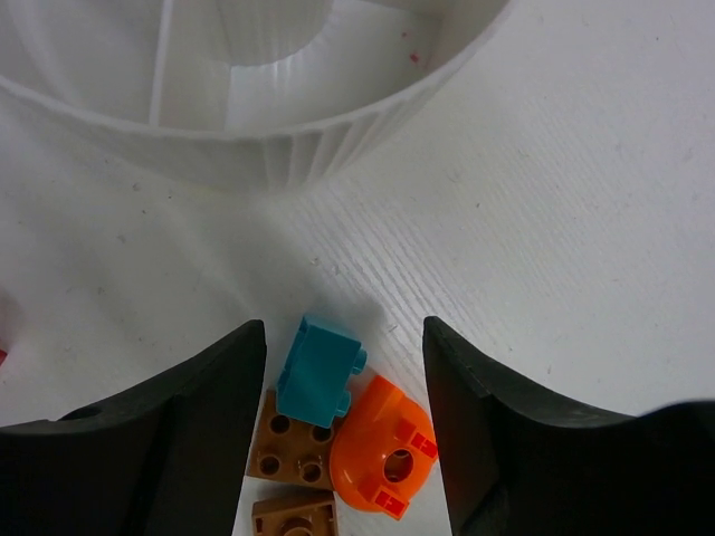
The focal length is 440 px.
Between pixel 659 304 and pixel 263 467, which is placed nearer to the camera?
pixel 263 467

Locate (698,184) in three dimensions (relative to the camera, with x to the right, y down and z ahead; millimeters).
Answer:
(162, -41, 209)

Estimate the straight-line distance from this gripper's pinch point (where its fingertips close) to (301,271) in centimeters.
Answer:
3.8

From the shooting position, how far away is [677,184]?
0.207 metres

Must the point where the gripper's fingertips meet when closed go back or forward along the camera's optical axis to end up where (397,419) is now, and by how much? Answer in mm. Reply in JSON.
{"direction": "forward", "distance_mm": 20}

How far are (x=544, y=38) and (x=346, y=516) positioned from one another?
0.223 meters

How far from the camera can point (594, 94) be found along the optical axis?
198mm

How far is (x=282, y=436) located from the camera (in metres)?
0.164

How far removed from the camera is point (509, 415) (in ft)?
0.223

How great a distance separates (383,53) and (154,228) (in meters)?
0.115

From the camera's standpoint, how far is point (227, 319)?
6.77 inches

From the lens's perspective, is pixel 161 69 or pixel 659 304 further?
pixel 659 304

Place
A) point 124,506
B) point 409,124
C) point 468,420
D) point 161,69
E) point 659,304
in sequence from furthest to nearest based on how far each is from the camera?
point 659,304 > point 409,124 > point 161,69 > point 468,420 > point 124,506

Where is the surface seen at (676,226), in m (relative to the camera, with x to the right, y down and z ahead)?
(0.150, -0.021, 0.207)

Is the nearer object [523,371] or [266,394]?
[266,394]

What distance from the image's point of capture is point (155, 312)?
0.549 ft

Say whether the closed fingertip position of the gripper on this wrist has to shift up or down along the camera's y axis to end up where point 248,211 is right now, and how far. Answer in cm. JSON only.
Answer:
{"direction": "up", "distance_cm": 4.2}

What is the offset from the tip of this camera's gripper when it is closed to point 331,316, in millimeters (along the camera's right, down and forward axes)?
(-6, -1, 30)

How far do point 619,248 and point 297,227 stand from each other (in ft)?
0.482

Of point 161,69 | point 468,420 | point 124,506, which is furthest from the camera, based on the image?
point 161,69

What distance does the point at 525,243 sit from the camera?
19.3 centimetres

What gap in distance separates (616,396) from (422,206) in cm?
12.8

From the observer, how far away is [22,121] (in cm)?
15.7

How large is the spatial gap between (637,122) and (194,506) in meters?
0.229

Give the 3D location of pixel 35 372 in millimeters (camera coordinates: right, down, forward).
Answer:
(-119, 37, 160)

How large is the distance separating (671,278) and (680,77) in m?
0.095

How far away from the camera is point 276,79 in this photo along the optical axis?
17.3 centimetres
